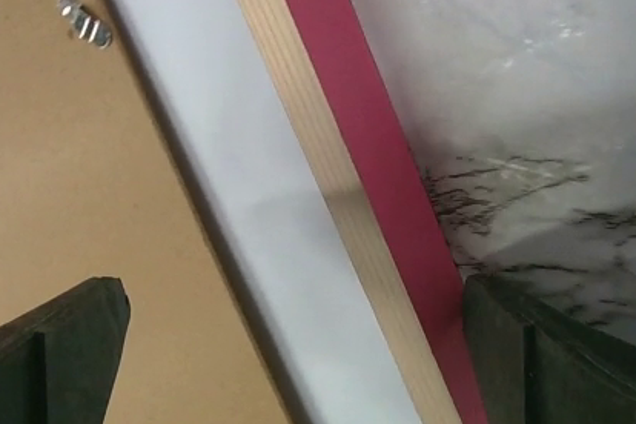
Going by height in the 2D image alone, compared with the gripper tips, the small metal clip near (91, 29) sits higher.
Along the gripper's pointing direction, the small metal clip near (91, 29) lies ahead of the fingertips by 8.9 centimetres.
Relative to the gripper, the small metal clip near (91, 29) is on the left.
